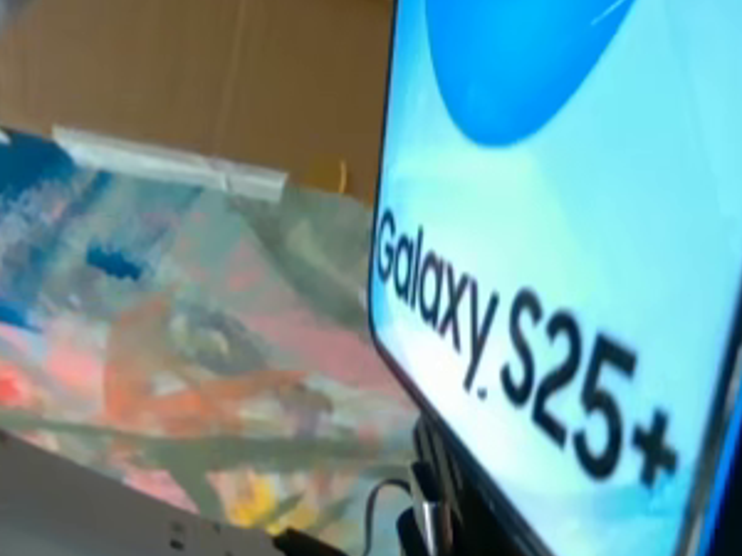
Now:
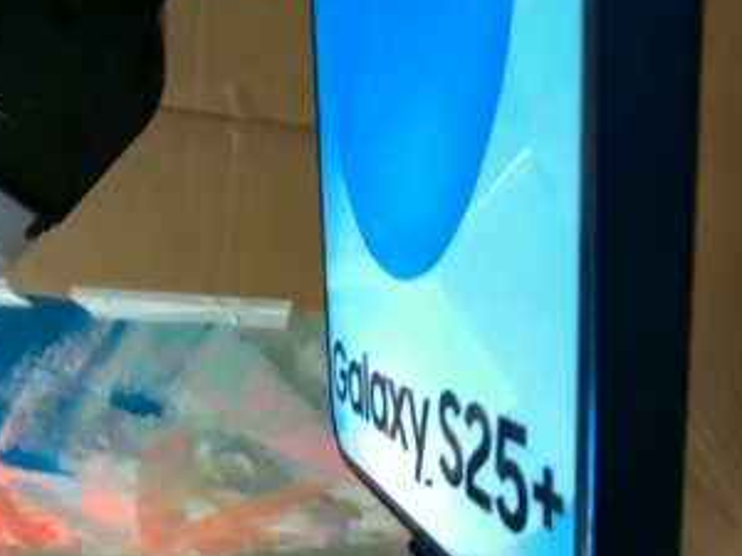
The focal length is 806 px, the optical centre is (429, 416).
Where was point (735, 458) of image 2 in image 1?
out of view
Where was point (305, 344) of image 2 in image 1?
[296, 222]
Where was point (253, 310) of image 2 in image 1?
[246, 178]
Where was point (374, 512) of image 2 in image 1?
[346, 408]
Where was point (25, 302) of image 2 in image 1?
[3, 137]
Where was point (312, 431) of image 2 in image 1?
[294, 315]
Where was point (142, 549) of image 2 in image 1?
[105, 418]
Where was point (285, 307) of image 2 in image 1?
[280, 179]
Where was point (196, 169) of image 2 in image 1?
[201, 11]
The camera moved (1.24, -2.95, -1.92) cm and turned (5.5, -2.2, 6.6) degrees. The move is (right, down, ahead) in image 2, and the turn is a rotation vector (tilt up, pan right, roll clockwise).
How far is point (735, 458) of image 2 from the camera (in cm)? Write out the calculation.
Same point in image 1: out of view, so can't triangulate
Depth by eye ≈ 34.8 cm
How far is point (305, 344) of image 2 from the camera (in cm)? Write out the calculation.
Same point in image 1: (296, 222)
Lens distortion: small
Without the rotation = (296, 222) rotated by (-5.5, 2.2, -6.6) degrees = (313, 317)
Parallax in y = 317 − 344 = -27 px
Pixels from centre = 317 − 416 = -99 px
Depth = (focal length × move down − pixels from centre × move ahead) / parallax = (806 × (-2.95) − (-99) × (-1.92)) / (-27) = (-2377.7 − 190.08) / (-27) = -2567.78 / (-27) = 95.1 cm
